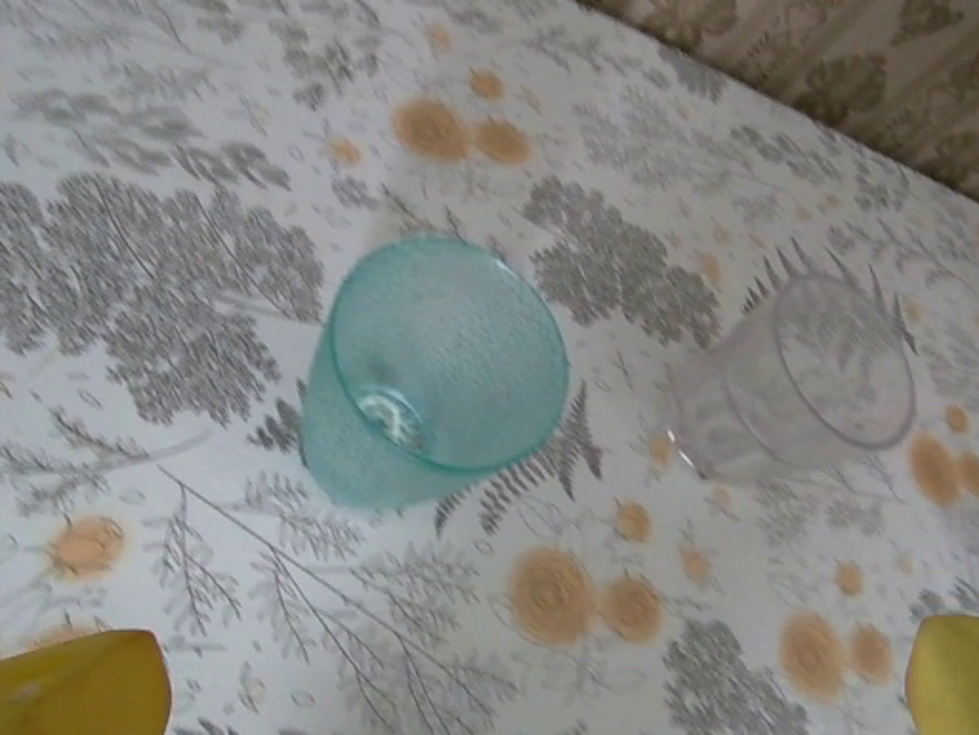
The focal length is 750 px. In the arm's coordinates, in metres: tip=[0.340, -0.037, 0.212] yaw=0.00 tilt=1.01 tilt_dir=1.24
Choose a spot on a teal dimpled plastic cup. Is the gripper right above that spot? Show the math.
Teal dimpled plastic cup: pixel (436, 386)
Where the gripper would land: (271, 731)
Offset right in the picture ≈ 0.042 m
Offset up in the picture ≈ 0.126 m
Picture right, in the arm's axes = (cos(yaw), sin(yaw)) = (cos(0.00), sin(0.00)) = (1.000, 0.000)
Picture up, in the arm's axes = (-sin(yaw), cos(yaw)) = (0.000, 1.000)
Move = offset right × picture right + offset up × picture up = 0.042 × (1.000, 0.000) + 0.126 × (0.000, 1.000) = (0.042, 0.126) m
New position = tip + move = (0.340, -0.037) + (0.042, 0.126) = (0.382, 0.089) m
Distance to move = √(0.042² + 0.126²) = 0.133 m
Lined up (within 0.02 m)? 0.133 ≥ 0.02, so no
